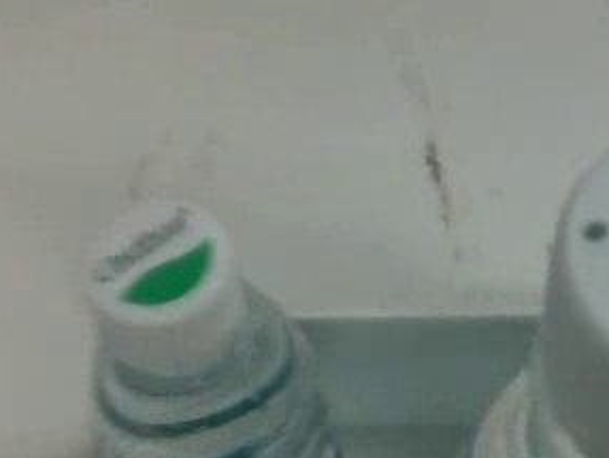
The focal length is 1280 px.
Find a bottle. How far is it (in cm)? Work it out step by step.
Position in the image: (220, 450)
Opposite edges: (99, 457), (319, 395)
Size in the image = √((319 - 99)² + (457 - 395)²) = 229 px
Actual size ≈ 5.5 cm
Depth = focal length · actual size / size in the image = 1280 · 5.5 / 229 = 30.7 cm
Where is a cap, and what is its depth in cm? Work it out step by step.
Position in the image: (167, 297)
Opposite edges: (141, 203), (188, 374)
Size in the image = √((188 - 141)² + (374 - 203)²) = 177 px
Actual size ≈ 3.7 cm
Depth = focal length · actual size / size in the image = 1280 · 3.7 / 177 = 26.8 cm
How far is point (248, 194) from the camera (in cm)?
50.8
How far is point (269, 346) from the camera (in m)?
0.295
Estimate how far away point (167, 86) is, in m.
0.536
